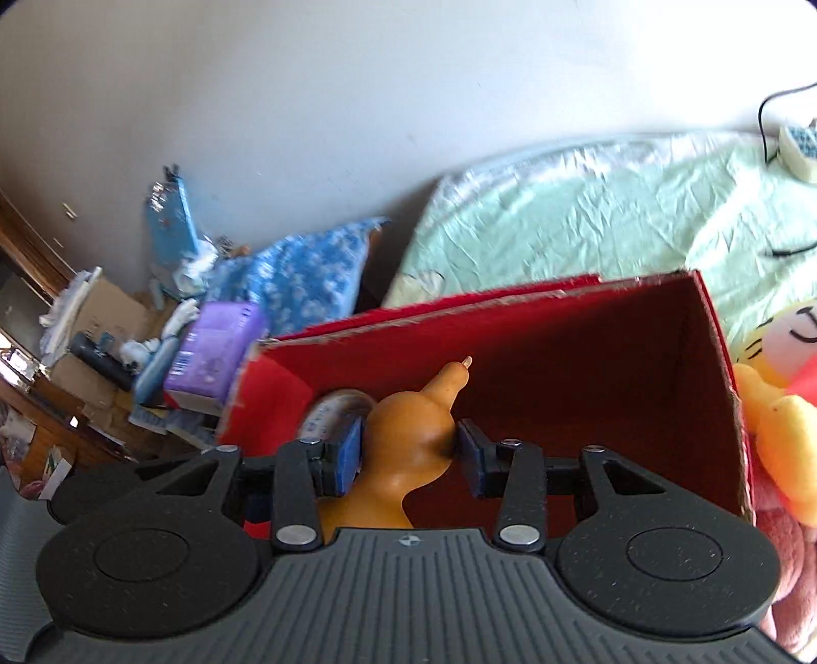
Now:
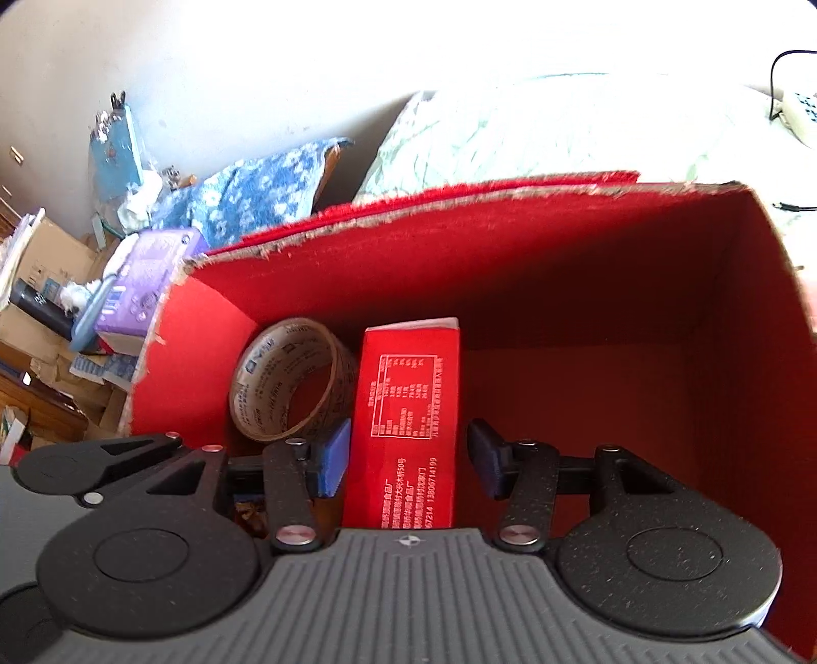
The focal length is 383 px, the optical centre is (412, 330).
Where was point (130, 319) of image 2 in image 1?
[198, 381]
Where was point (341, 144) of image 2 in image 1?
[382, 224]
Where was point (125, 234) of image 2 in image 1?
[182, 298]
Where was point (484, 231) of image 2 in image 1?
[485, 327]
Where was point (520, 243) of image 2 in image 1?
[512, 333]
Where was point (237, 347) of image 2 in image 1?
[299, 411]
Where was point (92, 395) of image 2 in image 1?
[143, 443]
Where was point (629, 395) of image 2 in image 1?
[620, 444]
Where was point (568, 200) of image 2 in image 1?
[543, 302]
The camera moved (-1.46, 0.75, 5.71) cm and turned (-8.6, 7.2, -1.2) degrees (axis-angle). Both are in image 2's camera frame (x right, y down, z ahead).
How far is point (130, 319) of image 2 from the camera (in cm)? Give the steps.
In image 1: (198, 381)
Lens distortion: too large to triangulate
Estimated depth ≈ 31.4 cm
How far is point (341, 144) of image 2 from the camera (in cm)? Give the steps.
In image 1: (382, 224)
Lens distortion: too large to triangulate
Estimated depth ≈ 48.9 cm
